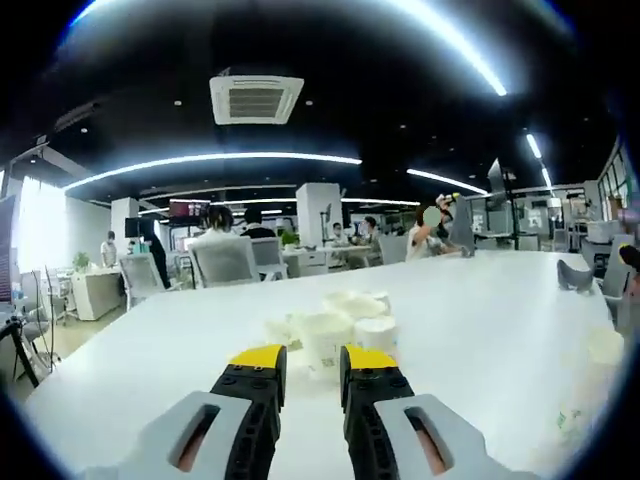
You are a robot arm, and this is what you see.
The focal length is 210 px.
Q: Quick one: depth of the spot at pixel (x=165, y=107)? Reply in plain English.
A: From the viewpoint of this photo, the spot at pixel (x=165, y=107) is 1.72 meters away.
Q: delta depth the spot at pixel (x=170, y=242) vs the spot at pixel (x=387, y=244)? Reply in plain English.
A: Depth-wise, the spot at pixel (x=170, y=242) exceeds the spot at pixel (x=387, y=244) by 1.68 meters.
Q: Where along the depth axis is the spot at pixel (x=207, y=250), counting from the camera? Reply in plain English.
A: The scene depth at the spot at pixel (x=207, y=250) is 1.16 meters.
Q: How far back from the lens is the spot at pixel (x=285, y=111)? Reply in plain English.
A: Looking through the camera, the spot at pixel (x=285, y=111) is about 2.10 meters away.
Q: The spot at pixel (x=241, y=151) or the spot at pixel (x=413, y=190): which one is nearer the camera? Reply in plain English.
A: Between the spot at pixel (x=241, y=151) and the spot at pixel (x=413, y=190), the one more in the foreground is the spot at pixel (x=241, y=151).
Q: What's the 3D distance the spot at pixel (x=170, y=242) to the spot at pixel (x=241, y=151)? Reply in plain English.
A: The direct distance between the spot at pixel (x=170, y=242) and the spot at pixel (x=241, y=151) works out to 2.23 meters.
Q: Roughly how far is the spot at pixel (x=413, y=190) from the spot at pixel (x=387, y=244) in the actual scene? Reply in plain English.
A: distance from the spot at pixel (x=413, y=190) to the spot at pixel (x=387, y=244) is roughly 3.78 meters
Q: Give the 3D distance separating the spot at pixel (x=285, y=111) and the spot at pixel (x=207, y=250). Reply in plain English.
A: Straight-line distance, the spot at pixel (x=285, y=111) to the spot at pixel (x=207, y=250): 1.91 meters.
